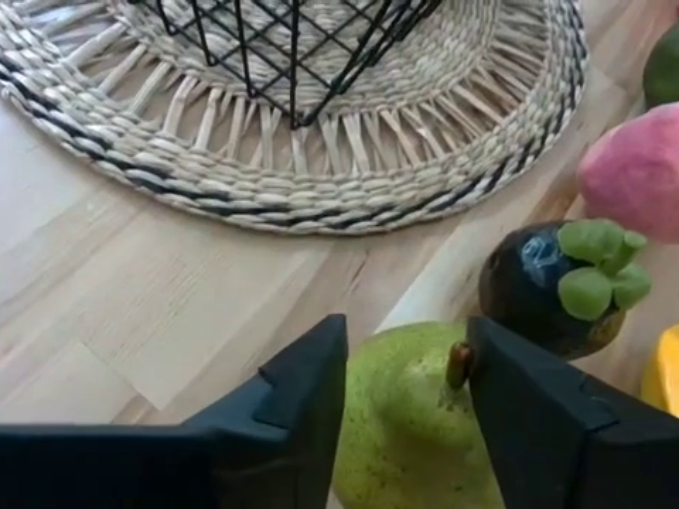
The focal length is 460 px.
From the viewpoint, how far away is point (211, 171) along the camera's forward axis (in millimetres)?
216

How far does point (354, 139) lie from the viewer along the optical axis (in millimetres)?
237

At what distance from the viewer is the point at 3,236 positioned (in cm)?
19.1

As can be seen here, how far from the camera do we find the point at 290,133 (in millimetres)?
232

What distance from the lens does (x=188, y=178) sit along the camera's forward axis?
213 mm

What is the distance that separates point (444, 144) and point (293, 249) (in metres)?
0.10

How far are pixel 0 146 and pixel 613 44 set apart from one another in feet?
1.24

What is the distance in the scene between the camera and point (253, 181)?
0.717ft

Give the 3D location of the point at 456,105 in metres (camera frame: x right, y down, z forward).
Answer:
(0.068, -0.087, 0.262)

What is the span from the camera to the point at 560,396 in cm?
6.4

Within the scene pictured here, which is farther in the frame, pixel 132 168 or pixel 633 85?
pixel 633 85

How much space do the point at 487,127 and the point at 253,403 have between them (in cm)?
24.1

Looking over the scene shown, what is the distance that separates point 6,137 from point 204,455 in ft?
0.74

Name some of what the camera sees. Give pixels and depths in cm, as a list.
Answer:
- pear (403, 433): 10.9 cm
- pink peach (675, 167): 20.0 cm
- dark round fruit (550, 282): 17.5 cm

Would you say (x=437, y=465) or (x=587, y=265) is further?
(x=587, y=265)

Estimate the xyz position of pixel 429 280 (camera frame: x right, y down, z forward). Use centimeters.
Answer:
(4.4, 1.3, 22.0)

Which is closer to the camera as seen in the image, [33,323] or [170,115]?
[33,323]

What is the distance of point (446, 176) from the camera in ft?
0.79
